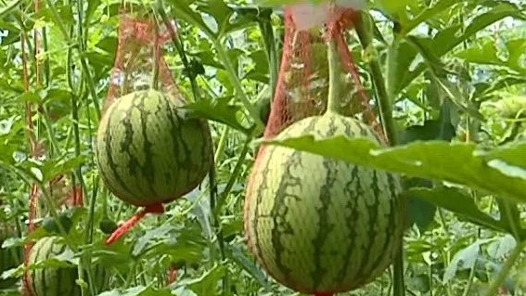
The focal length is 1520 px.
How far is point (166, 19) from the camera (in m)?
2.14
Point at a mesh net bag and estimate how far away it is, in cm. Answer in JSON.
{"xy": [140, 76], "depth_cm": 229.7}
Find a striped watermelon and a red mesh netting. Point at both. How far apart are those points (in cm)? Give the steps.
Striped watermelon: pixel (322, 213), depth ≈ 156.2 cm
Red mesh netting: pixel (314, 87), depth ≈ 178.0 cm
Difference in the image plane ≈ 14.6 cm
Depth difference = 178.0 - 156.2 = 21.8 cm
Total distance = sqrt(difference in the image plane^2 + depth difference^2) = sqrt(14.6^2 + 21.8^2) = 26.2 cm
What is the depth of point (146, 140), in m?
1.99
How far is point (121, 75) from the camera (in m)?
2.27
